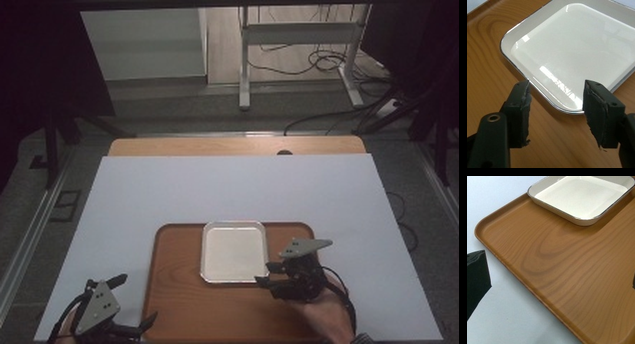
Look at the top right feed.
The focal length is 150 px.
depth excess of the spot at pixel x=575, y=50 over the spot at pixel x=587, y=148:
53 mm
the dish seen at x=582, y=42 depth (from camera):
197 mm
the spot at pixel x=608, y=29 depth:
198 mm
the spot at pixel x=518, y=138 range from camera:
74 mm
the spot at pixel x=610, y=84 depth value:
163 mm
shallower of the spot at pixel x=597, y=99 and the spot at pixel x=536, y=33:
The spot at pixel x=597, y=99
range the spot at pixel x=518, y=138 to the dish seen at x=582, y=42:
157 mm
